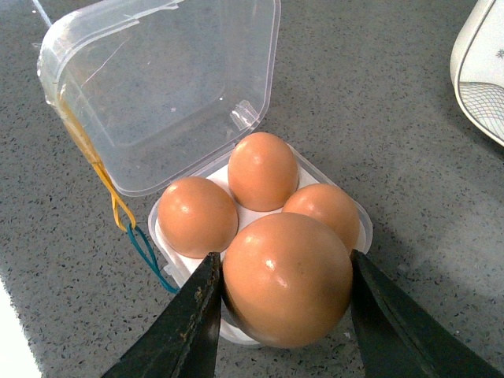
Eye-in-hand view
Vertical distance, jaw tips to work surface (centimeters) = 9.2
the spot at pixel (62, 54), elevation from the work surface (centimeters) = 13.3
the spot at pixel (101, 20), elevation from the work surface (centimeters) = 13.7
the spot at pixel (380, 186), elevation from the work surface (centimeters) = 0.0
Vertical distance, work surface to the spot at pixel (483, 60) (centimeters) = 6.4
